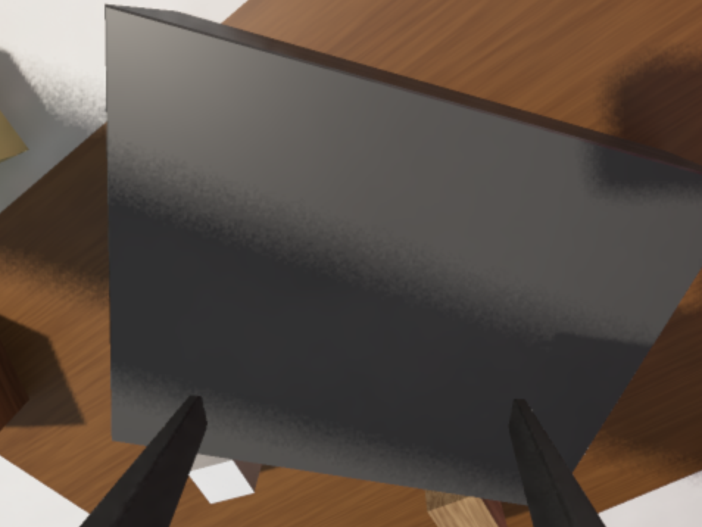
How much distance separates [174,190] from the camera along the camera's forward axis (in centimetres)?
17.8

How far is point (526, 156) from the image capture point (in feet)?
0.55

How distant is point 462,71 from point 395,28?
0.112ft

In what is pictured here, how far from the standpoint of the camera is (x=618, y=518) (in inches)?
13.35

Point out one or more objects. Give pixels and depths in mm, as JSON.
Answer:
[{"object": "box", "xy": [376, 259], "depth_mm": 186}, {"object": "cube", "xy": [224, 477], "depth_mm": 286}, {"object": "block", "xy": [471, 526], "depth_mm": 279}]

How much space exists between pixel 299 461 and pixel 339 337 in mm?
76

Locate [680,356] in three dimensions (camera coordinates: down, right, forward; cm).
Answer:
(5.6, 19.9, 27.3)

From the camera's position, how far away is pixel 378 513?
340 mm

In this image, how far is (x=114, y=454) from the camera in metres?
0.32

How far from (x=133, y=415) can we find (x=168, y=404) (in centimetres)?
1.9

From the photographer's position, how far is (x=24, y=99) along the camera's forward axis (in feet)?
0.76

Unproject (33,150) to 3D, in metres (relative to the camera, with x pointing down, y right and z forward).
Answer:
(-0.052, -0.147, 0.241)

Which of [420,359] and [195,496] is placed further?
[195,496]

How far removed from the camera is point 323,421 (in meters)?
0.22

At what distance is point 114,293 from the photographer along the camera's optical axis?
0.20 metres

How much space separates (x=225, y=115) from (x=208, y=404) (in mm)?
127
